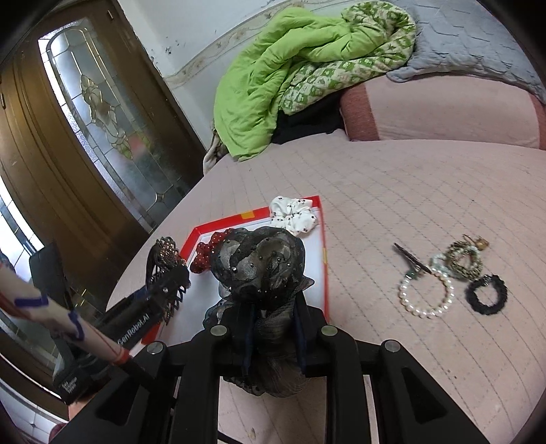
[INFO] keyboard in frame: no
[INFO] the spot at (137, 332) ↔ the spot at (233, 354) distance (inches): 3.7
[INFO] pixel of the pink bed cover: (392, 205)
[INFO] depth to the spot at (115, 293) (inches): 18.7
